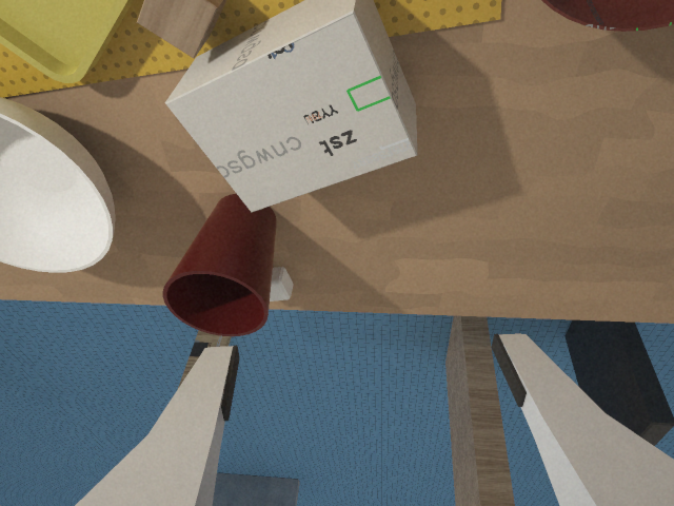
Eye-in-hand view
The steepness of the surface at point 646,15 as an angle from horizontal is 86 deg.
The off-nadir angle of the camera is 46 deg.
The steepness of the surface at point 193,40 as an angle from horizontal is 0 deg.
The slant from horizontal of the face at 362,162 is 0 deg.
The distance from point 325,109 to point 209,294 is 193 mm.
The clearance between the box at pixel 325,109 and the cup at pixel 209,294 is 34 mm.
